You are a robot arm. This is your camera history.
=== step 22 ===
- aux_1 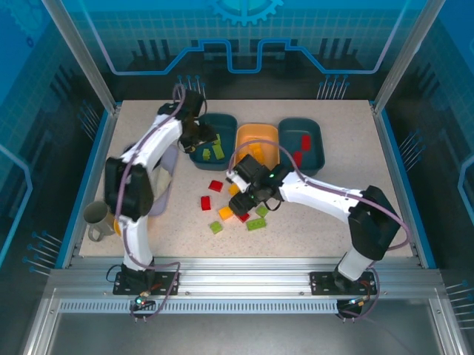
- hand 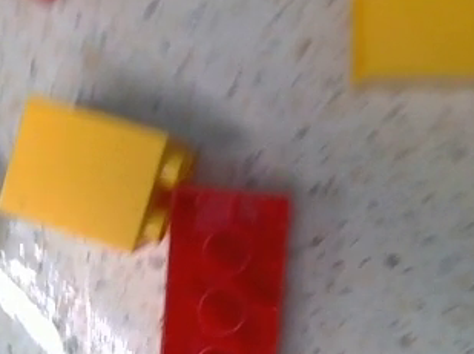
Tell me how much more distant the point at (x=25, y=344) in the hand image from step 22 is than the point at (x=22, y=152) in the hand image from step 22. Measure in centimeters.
About 3.3 cm
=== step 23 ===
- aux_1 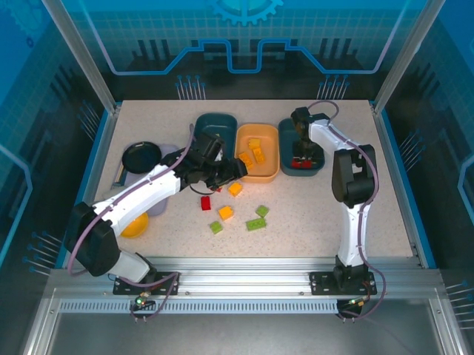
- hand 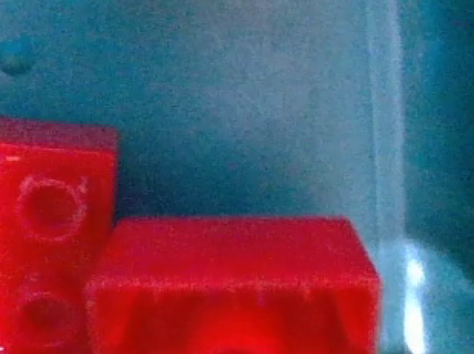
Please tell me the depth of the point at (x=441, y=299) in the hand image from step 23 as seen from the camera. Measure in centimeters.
About 11.1 cm
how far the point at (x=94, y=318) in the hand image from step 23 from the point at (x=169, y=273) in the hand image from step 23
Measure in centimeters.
About 1.0 cm
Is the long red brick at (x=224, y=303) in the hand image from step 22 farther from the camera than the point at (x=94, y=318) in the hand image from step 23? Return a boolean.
True
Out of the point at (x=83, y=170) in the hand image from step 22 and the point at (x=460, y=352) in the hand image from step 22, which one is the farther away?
The point at (x=460, y=352) in the hand image from step 22
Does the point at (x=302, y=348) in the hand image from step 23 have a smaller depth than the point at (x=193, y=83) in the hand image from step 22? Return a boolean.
True
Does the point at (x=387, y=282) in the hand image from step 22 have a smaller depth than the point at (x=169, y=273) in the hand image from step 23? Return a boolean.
False
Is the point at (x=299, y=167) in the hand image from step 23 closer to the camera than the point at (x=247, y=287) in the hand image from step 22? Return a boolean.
True
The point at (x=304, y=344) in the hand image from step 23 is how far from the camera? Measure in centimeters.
About 7.0 cm
